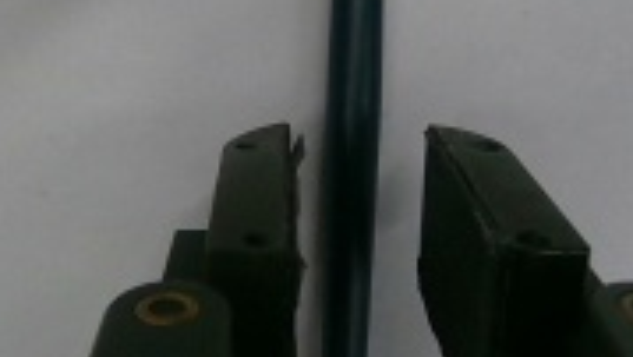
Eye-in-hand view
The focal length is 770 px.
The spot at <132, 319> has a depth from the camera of 69 millimetres.
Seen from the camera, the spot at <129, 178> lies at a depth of 118 millimetres.
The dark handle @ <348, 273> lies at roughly 121 millimetres from the camera.
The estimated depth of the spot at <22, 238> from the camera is 117 millimetres.
